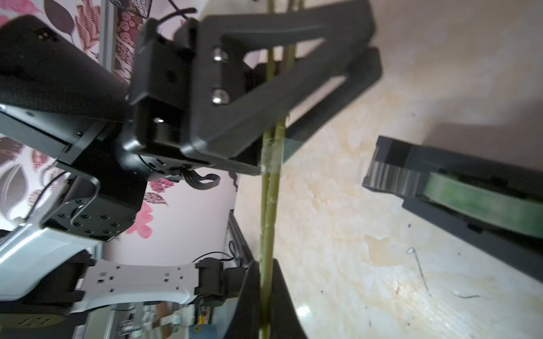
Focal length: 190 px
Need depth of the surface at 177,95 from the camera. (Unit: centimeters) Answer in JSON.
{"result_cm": 9.2}

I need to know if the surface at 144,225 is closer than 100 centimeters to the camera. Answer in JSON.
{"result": true}

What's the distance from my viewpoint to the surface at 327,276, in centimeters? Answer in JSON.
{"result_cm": 25.9}

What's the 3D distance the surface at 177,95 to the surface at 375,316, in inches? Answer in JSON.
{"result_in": 10.2}

